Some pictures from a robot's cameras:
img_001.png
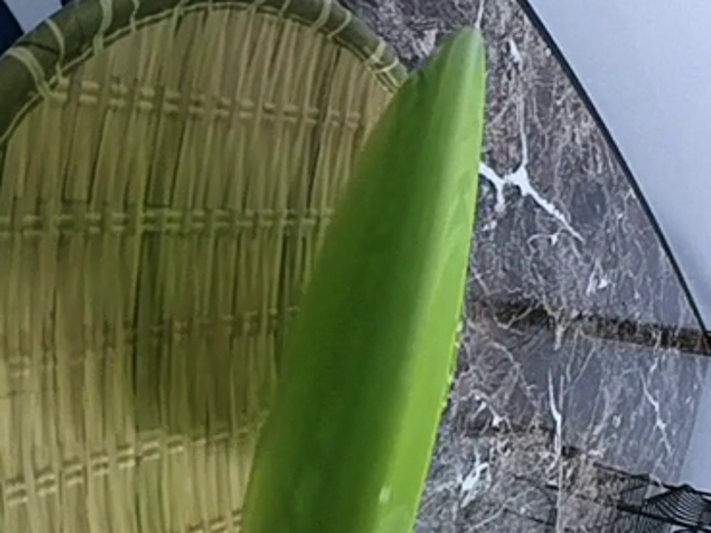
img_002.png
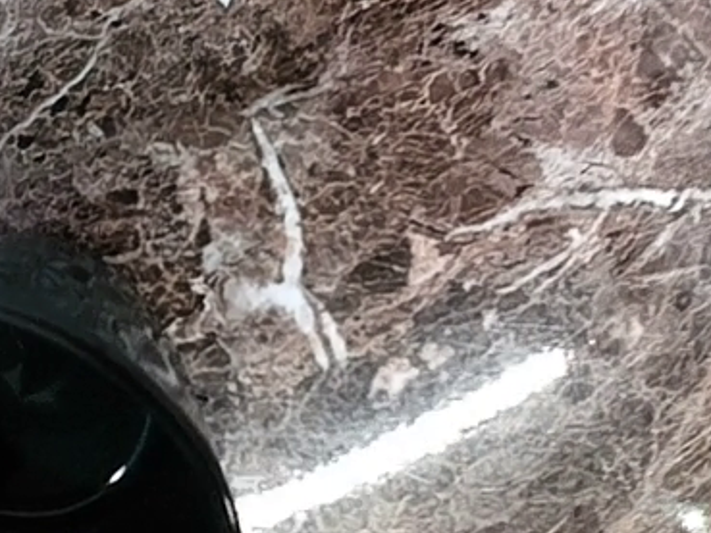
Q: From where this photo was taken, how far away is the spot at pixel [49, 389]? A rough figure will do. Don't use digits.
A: fifteen centimetres
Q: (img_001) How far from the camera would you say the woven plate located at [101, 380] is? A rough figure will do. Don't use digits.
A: fourteen centimetres
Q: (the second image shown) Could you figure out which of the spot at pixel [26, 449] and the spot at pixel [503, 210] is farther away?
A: the spot at pixel [503, 210]
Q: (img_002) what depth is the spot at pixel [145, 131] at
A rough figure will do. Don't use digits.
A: sixteen centimetres
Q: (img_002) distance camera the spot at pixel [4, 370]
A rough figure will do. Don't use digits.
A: fifteen centimetres
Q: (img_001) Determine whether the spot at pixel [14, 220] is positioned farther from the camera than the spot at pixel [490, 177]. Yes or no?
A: no
